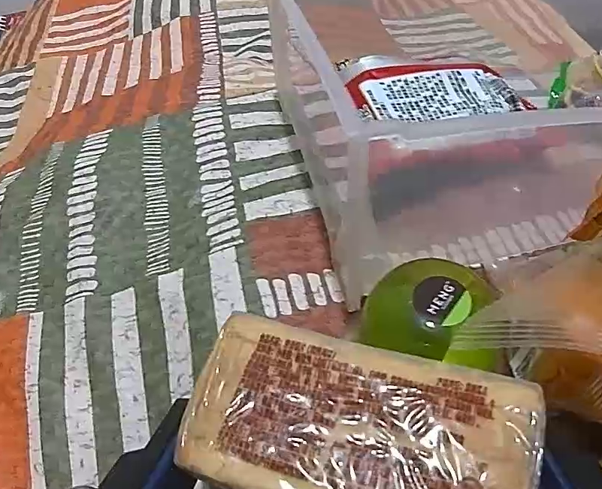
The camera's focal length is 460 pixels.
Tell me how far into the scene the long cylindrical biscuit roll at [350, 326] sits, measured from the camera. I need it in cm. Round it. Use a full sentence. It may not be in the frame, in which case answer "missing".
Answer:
missing
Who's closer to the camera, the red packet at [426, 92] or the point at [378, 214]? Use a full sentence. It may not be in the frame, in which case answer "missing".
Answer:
Between the red packet at [426, 92] and the point at [378, 214], the one more in the foreground is the point at [378, 214].
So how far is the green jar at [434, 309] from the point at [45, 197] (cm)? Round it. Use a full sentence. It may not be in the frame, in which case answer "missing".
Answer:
The direct distance between the green jar at [434, 309] and the point at [45, 197] works out to 21 cm.
